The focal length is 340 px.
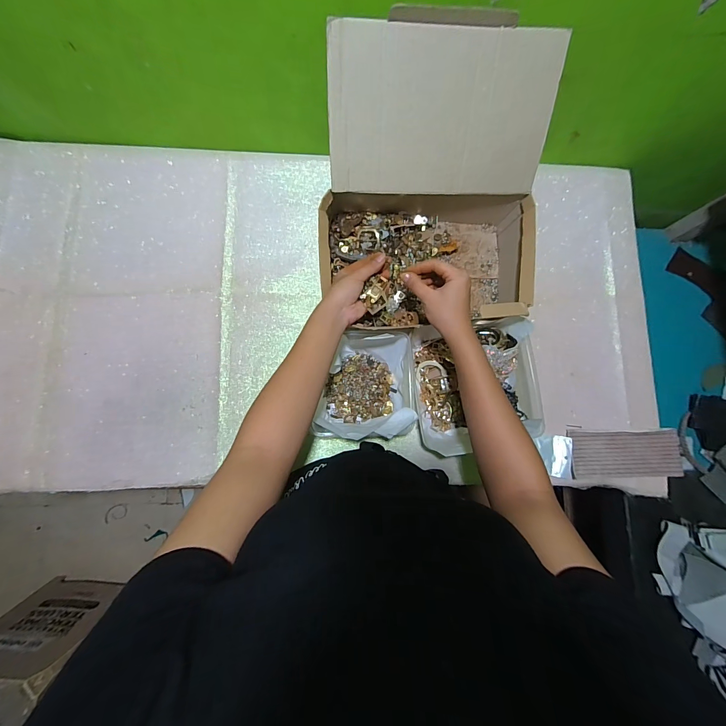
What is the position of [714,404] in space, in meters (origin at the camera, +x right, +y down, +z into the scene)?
(0.775, 0.092, 0.744)

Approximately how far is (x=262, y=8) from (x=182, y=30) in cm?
11.7

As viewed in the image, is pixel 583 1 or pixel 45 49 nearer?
pixel 583 1

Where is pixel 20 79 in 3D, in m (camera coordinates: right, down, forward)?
(-0.517, -0.429, 0.509)

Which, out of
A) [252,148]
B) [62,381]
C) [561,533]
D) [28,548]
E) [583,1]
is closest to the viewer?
[561,533]

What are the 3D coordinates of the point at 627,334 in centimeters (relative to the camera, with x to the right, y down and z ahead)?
(48.3, -5.2, 61.5)

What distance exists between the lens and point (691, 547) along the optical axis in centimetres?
68.0

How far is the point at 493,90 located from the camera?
463 millimetres

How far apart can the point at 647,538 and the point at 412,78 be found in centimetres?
94.4

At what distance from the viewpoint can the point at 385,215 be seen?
59.3 cm

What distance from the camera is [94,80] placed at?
19.89 inches

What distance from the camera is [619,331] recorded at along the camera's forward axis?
61.8 cm

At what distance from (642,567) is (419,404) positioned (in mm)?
608

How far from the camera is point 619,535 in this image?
0.725m

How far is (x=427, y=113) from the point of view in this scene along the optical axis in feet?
1.541

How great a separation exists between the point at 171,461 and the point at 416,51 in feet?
2.251

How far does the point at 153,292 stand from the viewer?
589 millimetres

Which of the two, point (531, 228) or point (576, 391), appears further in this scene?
point (576, 391)

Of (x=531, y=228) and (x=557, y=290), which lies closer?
(x=531, y=228)

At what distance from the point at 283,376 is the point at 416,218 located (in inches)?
15.36

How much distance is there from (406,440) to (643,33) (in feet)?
2.144

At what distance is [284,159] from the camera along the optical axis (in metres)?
0.641

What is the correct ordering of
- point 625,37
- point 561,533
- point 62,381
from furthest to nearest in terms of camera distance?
point 62,381
point 625,37
point 561,533
